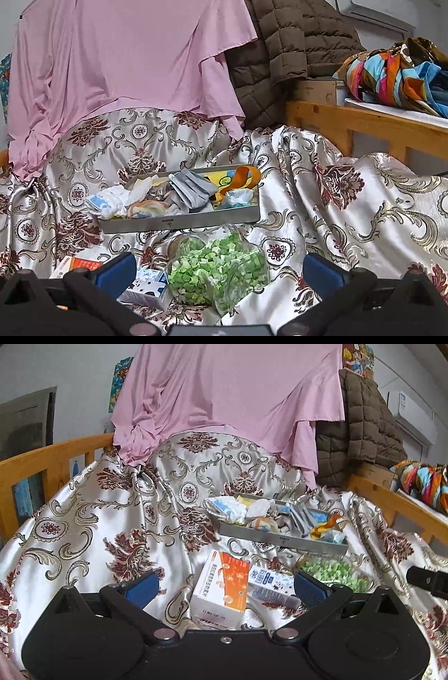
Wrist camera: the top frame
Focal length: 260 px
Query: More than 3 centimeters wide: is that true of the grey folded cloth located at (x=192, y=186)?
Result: Yes.
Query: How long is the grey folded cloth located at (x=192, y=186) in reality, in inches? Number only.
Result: 3.9
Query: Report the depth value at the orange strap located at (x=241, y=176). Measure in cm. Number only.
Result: 57.3
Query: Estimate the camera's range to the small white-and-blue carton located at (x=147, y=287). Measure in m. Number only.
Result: 0.356
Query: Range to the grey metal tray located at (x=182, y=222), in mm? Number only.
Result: 517
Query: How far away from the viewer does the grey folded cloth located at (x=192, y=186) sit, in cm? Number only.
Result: 54.6
